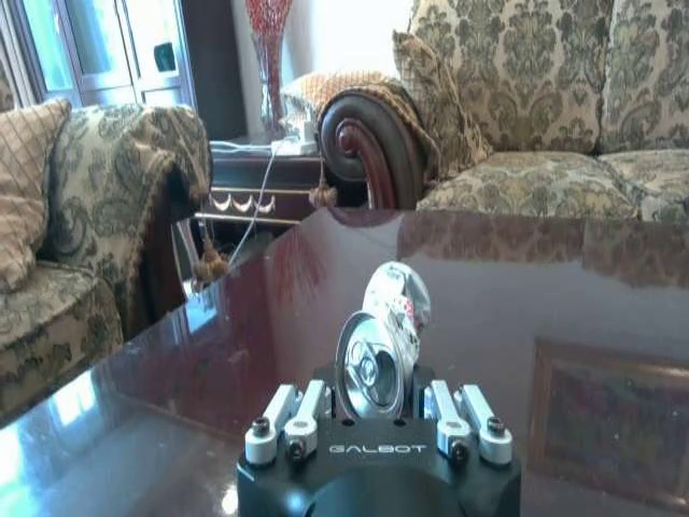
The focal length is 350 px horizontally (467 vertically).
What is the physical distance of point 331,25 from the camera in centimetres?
189.5

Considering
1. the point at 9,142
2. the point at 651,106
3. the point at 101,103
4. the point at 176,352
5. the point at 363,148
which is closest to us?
the point at 176,352

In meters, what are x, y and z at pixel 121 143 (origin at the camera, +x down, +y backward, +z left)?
(-0.192, -0.739, 0.484)

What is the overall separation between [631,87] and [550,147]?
0.895 ft

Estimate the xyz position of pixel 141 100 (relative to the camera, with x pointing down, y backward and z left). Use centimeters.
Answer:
(-72.9, -206.4, 123.0)

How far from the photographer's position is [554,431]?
21.4 centimetres

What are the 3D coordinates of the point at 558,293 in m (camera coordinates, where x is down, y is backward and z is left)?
(0.022, -0.352, -0.212)

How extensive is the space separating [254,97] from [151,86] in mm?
582

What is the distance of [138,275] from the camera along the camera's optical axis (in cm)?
73.3

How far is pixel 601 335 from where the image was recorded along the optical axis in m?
0.289

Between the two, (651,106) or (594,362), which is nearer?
(594,362)

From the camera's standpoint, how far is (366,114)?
3.345 feet

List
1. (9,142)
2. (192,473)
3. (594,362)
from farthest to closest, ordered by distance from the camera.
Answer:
(9,142) → (594,362) → (192,473)

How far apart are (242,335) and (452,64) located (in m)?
1.354

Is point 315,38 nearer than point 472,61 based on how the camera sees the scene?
No

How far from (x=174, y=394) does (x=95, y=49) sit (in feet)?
8.403

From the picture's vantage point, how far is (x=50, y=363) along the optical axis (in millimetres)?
575

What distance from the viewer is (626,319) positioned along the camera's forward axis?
1.002 feet

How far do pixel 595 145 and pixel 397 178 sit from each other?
788 mm

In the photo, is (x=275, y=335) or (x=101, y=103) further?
(x=101, y=103)

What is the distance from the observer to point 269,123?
194.3 cm

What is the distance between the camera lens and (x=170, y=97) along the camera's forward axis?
6.374ft

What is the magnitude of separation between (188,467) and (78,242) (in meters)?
0.724
